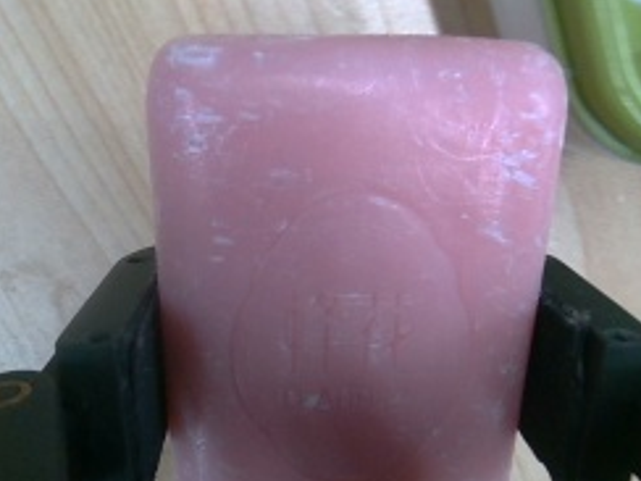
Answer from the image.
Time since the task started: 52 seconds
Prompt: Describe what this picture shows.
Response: A pink, rounded rectangular bar with a faint stamped oval sits between two black gripper fingers above a light wooden surface, with part of a green object in the corner.

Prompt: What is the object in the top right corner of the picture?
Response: It is a shiny green object with rounded edges, only partly in view.

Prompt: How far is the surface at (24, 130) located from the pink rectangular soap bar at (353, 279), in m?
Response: I get 0.09 m.

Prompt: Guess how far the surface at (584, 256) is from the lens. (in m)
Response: Close to 0.13 m.

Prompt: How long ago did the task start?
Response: 52 seconds ago

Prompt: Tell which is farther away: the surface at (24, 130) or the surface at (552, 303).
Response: Farther: the surface at (24, 130)

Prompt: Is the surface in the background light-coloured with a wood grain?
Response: Yes, the background surface is light-coloured with a wood grain.

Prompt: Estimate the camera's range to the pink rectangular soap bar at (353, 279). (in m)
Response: 0.06 m from the camera.

